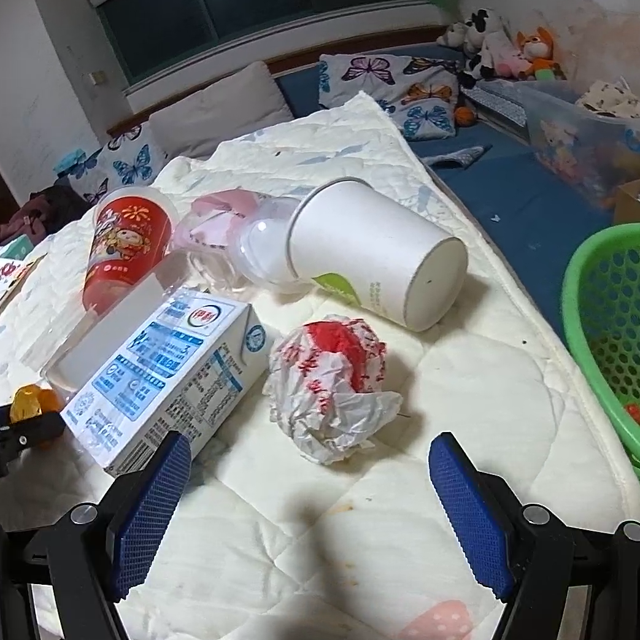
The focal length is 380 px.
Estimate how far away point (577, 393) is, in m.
0.141
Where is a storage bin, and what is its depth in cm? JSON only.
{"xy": [597, 153], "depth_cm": 59.3}
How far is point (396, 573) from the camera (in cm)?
11.7
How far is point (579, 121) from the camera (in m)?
0.593
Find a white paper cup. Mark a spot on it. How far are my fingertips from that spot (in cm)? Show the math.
Where the fingertips would meet: pixel (312, 442), depth ≈ 12.9 cm
White paper cup: pixel (355, 242), depth ≈ 18.2 cm
Ahead = object depth - fingertip depth = 18.2 - 12.9 = 5.3 cm
Right of the fingertips ≈ 2.2 cm
Down from the fingertips ≈ -8.4 cm
Total distance = sqrt(ahead^2 + right^2 + down^2) = sqrt(5.3^2 + 2.2^2 + (-8.4)^2) = 10.2 cm
